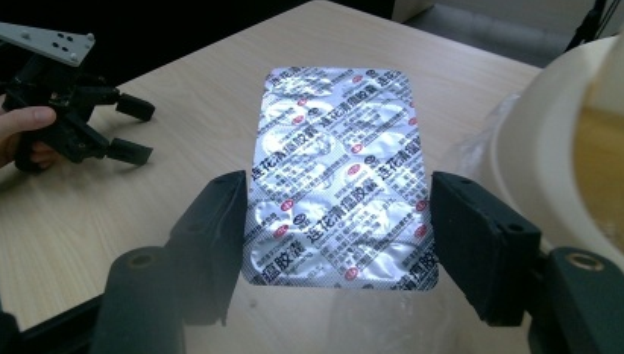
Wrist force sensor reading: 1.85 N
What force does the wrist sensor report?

1.85 N

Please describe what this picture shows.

A silver foil blister pack printed with Chinese characters is positioned between dark gripper fingers above a light wooden table, with a cream-coloured round container on the right and a hand holding a black device on the left.

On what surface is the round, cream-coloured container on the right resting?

A light wooden table

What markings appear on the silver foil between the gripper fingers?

Dark Chinese characters and small red ovals

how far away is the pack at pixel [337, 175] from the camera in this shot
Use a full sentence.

The depth of the pack at pixel [337, 175] is 9.2 cm.

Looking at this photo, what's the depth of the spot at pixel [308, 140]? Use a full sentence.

The spot at pixel [308, 140] appears at a camera distance of 9.7 cm.

